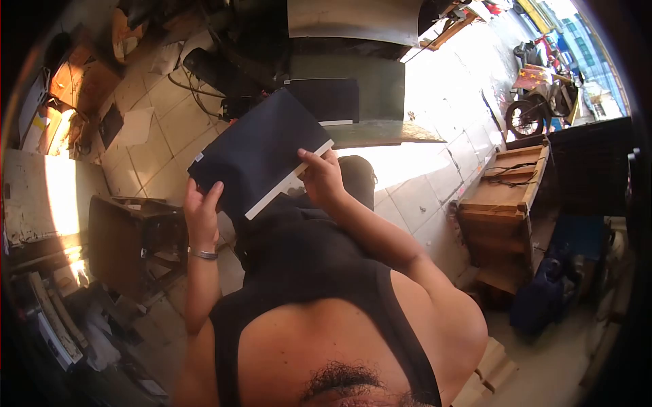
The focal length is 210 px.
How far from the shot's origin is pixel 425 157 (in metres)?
1.13

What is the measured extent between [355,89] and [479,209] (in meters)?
0.96

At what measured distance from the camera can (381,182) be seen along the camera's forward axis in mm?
1111

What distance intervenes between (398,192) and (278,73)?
86.7 centimetres

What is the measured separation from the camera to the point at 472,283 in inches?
46.79

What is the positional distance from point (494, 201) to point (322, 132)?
3.497 feet

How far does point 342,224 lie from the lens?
1.305ft

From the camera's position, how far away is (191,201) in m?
0.33

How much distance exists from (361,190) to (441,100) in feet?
3.63

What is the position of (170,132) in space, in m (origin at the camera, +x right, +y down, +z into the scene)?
(-0.798, -0.379, 0.860)

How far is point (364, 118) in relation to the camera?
2.196 ft

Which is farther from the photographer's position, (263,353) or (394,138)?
(394,138)

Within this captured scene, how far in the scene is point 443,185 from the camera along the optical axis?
46.20 inches

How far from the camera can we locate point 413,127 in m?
0.65

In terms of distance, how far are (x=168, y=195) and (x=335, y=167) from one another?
1.04 meters

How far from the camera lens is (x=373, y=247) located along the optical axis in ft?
1.25

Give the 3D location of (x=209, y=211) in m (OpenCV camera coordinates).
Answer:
(-0.190, 0.013, 0.325)

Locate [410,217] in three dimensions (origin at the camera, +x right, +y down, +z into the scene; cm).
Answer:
(52.5, 7.9, 114.7)

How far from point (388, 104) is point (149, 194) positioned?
1.25m
